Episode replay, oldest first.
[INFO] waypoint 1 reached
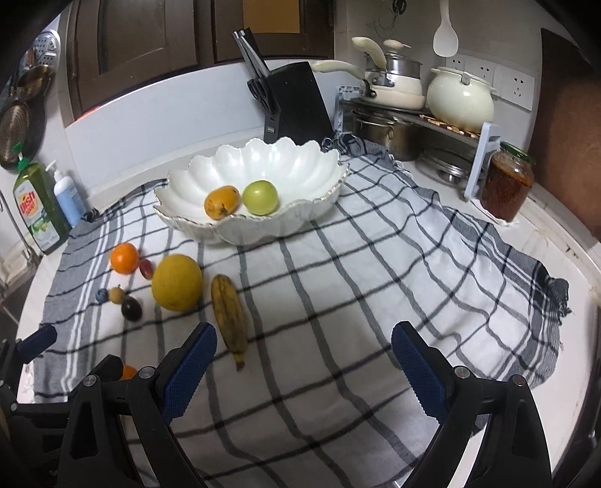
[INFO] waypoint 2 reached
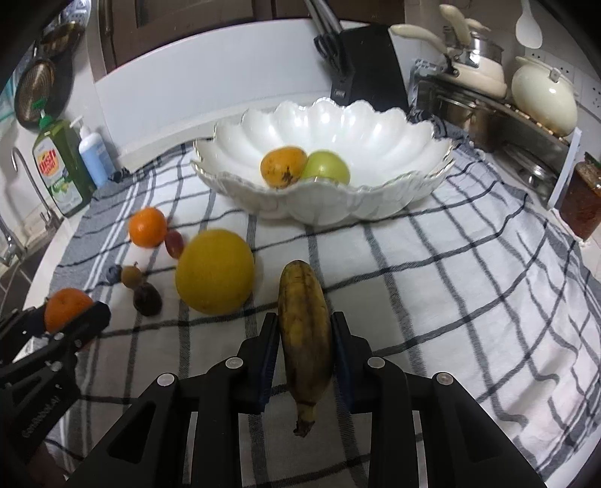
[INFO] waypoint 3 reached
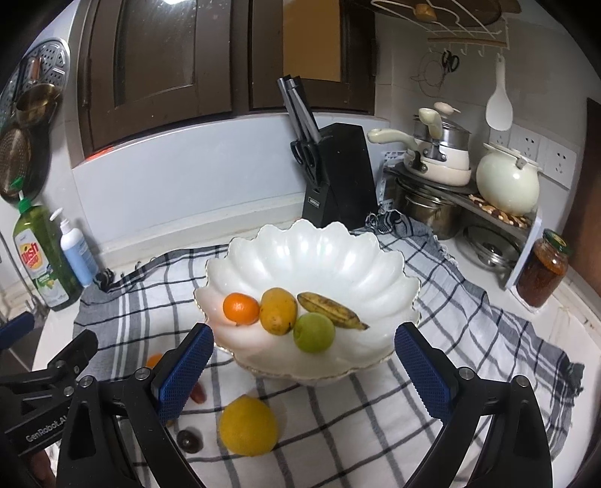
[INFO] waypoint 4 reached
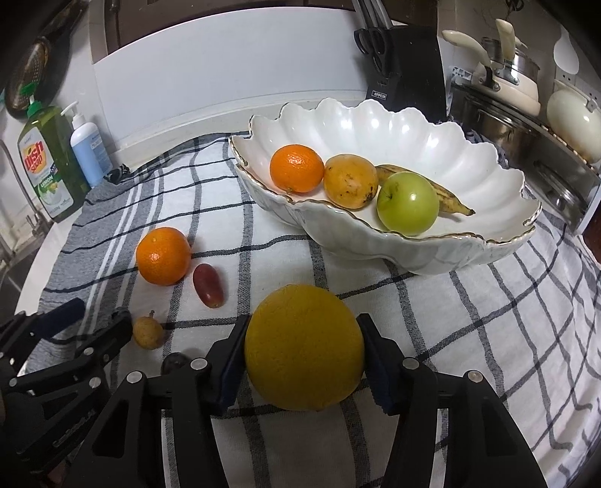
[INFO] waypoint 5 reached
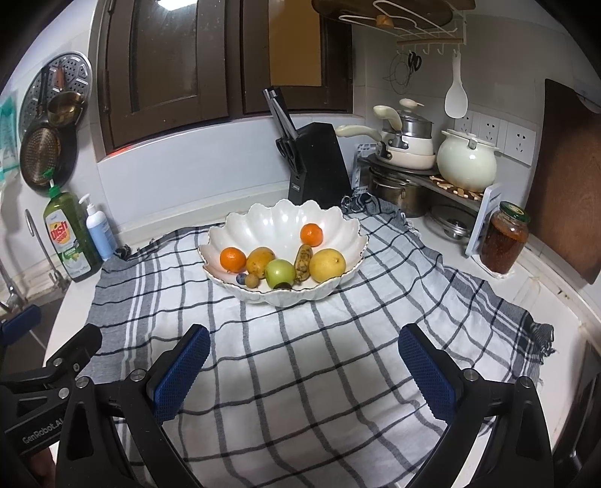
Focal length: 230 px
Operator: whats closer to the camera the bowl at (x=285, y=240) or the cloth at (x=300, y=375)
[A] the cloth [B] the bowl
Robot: [A] the cloth
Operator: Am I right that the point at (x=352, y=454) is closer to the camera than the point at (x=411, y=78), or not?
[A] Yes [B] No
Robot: [A] Yes
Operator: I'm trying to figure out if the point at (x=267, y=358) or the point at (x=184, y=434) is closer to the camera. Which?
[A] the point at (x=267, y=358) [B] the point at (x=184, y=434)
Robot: [B] the point at (x=184, y=434)
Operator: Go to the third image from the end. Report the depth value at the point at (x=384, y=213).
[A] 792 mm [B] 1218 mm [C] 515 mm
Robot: [C] 515 mm
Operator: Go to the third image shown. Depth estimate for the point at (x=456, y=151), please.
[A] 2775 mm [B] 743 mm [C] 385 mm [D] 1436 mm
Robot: [C] 385 mm
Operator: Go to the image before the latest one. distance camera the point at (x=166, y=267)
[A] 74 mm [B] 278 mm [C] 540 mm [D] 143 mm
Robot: [D] 143 mm
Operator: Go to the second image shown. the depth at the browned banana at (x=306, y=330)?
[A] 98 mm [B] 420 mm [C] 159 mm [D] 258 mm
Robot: [A] 98 mm
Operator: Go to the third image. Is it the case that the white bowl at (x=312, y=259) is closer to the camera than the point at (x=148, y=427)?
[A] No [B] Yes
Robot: [A] No
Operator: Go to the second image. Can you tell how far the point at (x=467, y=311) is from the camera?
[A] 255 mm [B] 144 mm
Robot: [B] 144 mm
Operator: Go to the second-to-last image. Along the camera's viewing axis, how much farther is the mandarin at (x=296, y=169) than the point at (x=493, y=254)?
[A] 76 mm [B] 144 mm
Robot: [A] 76 mm
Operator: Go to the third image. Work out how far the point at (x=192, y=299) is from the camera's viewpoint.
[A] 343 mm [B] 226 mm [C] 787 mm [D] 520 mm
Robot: [A] 343 mm
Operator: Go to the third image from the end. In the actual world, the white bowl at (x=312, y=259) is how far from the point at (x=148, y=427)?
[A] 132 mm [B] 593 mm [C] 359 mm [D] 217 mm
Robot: [C] 359 mm
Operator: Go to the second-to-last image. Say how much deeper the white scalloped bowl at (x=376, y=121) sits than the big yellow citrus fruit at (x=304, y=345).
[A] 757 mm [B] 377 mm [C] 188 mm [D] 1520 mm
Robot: [C] 188 mm
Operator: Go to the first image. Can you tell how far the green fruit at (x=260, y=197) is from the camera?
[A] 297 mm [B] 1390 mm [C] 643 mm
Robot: [A] 297 mm
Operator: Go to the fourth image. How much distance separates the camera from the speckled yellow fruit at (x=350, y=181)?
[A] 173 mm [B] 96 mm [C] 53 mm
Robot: [A] 173 mm
